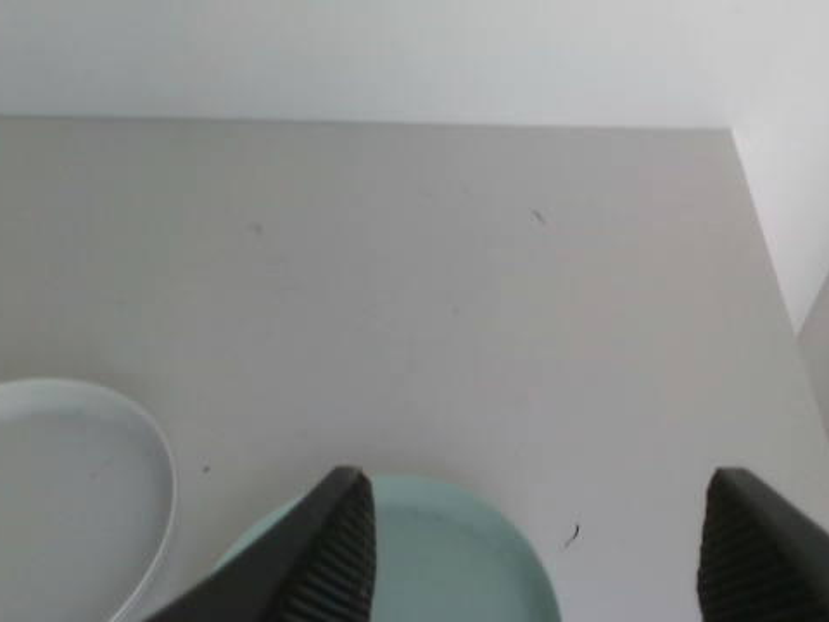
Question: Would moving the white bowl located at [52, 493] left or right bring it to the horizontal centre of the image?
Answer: right

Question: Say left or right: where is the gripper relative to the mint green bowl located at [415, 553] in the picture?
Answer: right

